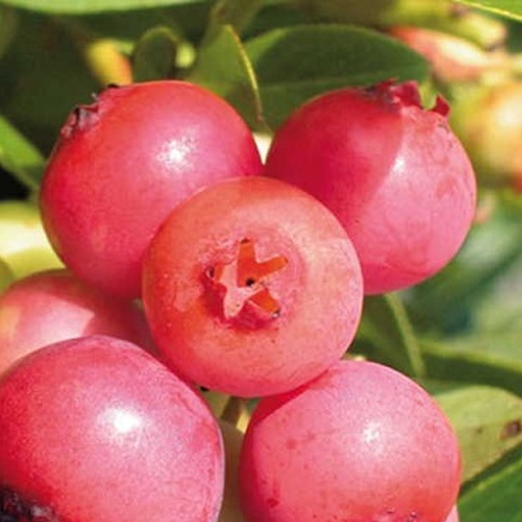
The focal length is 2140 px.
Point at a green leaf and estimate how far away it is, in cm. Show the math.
Position in the image: (325, 64)
Endpoints: (254, 71), (419, 55)
Size in the image = √((419 - 254)² + (71 - 55)²) = 166 px
True size ≈ 1.2 cm
Distance from the camera = focal length · true size / size in the image = 2140 · 1.2 / 166 = 15.5 cm
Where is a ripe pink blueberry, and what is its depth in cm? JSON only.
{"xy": [95, 469], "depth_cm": 11.6}
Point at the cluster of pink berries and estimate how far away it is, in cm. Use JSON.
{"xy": [208, 335], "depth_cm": 12.1}
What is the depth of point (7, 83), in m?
0.18
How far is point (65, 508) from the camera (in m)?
0.12
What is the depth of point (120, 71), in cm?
17.7
